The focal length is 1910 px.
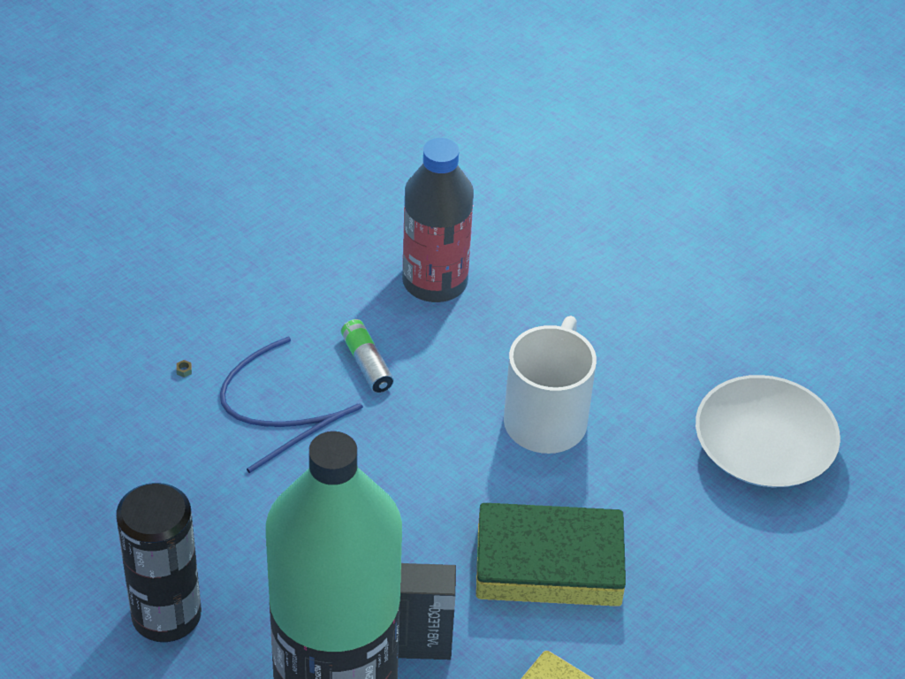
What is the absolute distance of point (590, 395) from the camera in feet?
5.11

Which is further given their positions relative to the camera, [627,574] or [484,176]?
[484,176]

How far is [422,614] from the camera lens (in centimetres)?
139.1

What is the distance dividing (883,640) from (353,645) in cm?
44.8

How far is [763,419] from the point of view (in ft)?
5.26

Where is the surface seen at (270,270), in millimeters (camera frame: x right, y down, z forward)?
(-162, -62, 1705)

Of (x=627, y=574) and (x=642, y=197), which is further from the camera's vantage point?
(x=642, y=197)

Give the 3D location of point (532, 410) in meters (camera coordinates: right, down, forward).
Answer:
(0.065, 0.057, 1.540)

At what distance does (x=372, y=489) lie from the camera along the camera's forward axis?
1.20 metres

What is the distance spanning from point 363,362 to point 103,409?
0.722ft

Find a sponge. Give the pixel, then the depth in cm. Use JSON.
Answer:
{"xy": [551, 554], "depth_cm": 146.9}

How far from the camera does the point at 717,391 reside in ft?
5.23

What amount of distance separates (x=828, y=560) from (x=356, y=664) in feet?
1.43

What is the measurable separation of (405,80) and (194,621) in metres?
0.67

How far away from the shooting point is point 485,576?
4.768ft

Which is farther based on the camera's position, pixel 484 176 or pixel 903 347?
pixel 484 176

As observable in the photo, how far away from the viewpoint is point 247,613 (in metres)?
1.46

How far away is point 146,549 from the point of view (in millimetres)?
1345
